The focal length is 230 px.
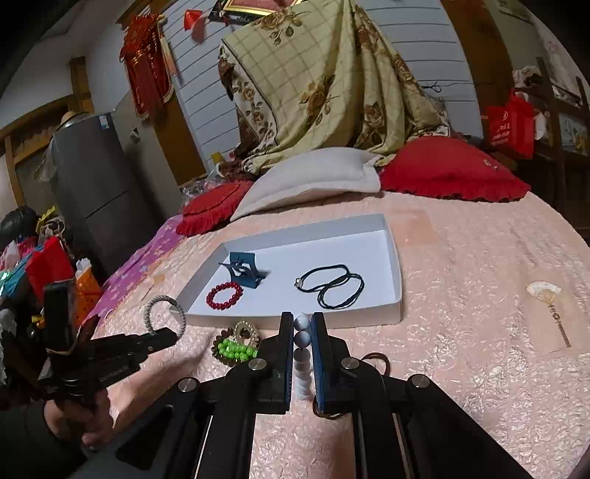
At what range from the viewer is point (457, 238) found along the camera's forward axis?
0.954 feet

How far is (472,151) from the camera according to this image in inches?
14.87

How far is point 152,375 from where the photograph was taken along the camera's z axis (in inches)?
9.86

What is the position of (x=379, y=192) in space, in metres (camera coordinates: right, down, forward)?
(0.194, -0.162, 0.494)

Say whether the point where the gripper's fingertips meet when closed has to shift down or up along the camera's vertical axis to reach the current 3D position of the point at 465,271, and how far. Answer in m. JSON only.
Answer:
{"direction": "up", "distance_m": 0.024}

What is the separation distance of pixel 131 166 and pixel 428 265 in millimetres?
2261

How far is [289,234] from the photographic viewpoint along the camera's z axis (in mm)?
428

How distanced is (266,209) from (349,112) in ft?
2.056

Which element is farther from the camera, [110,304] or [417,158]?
[110,304]

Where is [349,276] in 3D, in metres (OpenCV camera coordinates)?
(0.070, 0.020, 0.301)

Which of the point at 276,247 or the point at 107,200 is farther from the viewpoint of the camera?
the point at 107,200

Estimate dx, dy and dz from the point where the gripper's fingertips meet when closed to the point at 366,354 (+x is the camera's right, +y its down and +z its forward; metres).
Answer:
(0.067, 0.054, 0.073)

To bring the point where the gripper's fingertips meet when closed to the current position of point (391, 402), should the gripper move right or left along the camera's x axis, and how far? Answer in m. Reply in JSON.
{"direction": "right", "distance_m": 0.030}

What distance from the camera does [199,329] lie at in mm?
313

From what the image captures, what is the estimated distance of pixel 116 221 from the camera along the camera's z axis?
1.200 meters

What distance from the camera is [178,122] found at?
1217mm

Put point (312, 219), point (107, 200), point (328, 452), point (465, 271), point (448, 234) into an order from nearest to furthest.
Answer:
1. point (328, 452)
2. point (465, 271)
3. point (448, 234)
4. point (312, 219)
5. point (107, 200)

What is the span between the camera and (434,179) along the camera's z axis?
42.1 centimetres

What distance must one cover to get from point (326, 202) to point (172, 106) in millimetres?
1451

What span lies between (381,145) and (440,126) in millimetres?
333

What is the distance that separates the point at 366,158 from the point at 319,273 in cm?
48.4

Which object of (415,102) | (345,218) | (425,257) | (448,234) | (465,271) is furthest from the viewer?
(415,102)

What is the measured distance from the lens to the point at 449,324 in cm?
18.9

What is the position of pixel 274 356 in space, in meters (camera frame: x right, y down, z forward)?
(-0.009, 0.037, 0.083)

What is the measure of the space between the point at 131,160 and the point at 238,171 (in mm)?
1345

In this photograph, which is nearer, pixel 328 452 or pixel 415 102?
pixel 328 452

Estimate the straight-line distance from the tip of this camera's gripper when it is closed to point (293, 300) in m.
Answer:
0.174
